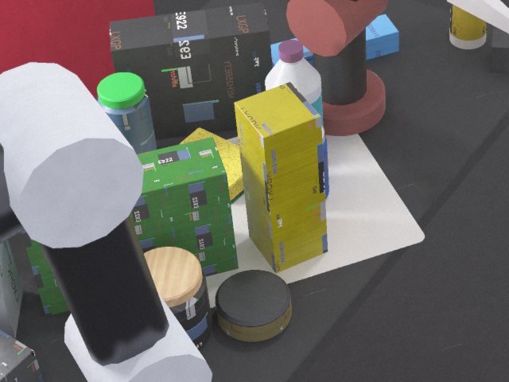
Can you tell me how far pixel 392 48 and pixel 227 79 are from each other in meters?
0.279

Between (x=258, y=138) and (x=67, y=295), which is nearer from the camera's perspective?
(x=67, y=295)

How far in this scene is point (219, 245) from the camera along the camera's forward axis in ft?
4.641

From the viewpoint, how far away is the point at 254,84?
5.212ft

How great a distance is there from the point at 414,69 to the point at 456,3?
34.5 centimetres

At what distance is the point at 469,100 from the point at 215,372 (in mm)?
551

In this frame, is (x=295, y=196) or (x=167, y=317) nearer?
(x=167, y=317)

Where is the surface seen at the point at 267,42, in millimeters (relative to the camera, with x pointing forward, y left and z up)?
(1546, -17, 187)

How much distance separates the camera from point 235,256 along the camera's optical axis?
4.704 feet

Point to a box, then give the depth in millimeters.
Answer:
(196, 64), 1557 millimeters

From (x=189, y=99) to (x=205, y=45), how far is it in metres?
0.087

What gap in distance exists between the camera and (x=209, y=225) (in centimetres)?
139.0

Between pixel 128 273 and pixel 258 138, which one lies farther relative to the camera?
pixel 258 138

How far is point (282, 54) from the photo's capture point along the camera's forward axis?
58.01 inches

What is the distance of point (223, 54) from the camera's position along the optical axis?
5.088 ft

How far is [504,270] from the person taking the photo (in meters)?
2.558

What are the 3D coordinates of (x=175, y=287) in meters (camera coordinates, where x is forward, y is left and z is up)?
(1.305, 0.084, -0.103)

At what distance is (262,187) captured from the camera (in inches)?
53.68
